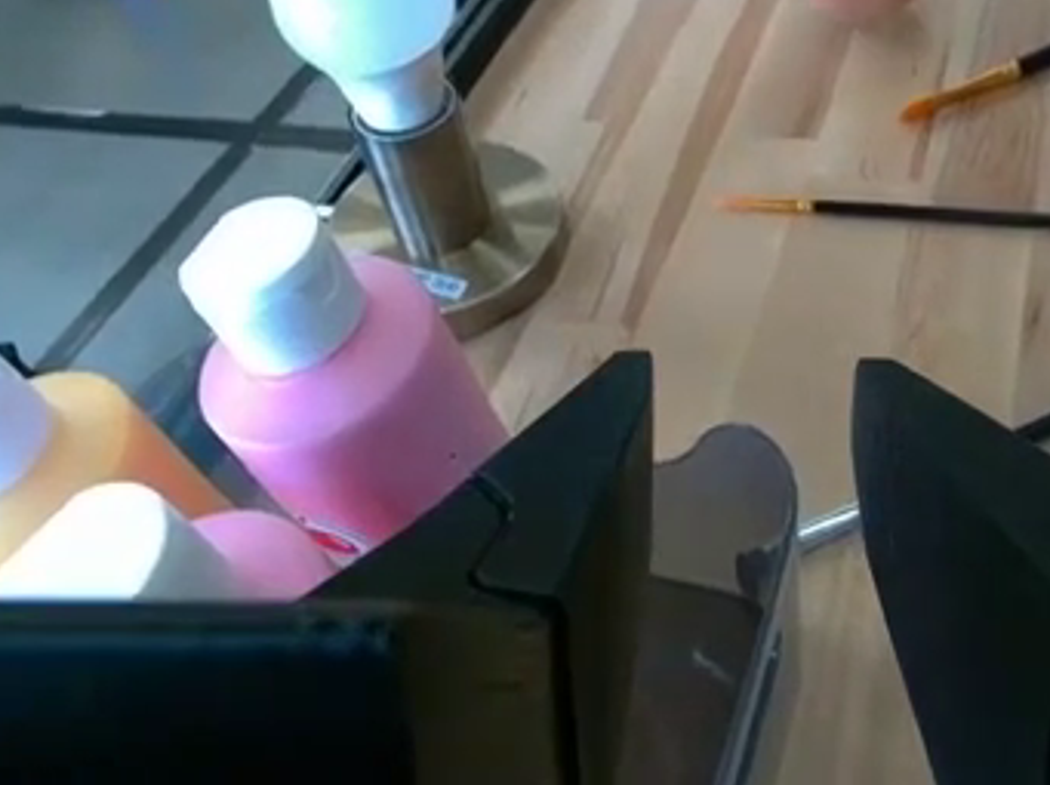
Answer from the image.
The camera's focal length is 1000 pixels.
<question>Quick check: is the white cap at (269, 281) too wide for fingers that open to 10 mm? Answer yes or no.</question>
<answer>yes</answer>
<question>If the pink bottle at (343, 404) marks the destination, how far should the white cap at (269, 281) travel left/right, up/down and forward/back as the camera sees it? (in millimeters)</question>
<answer>right: 9 mm, then down: 24 mm, then forward: 14 mm</answer>
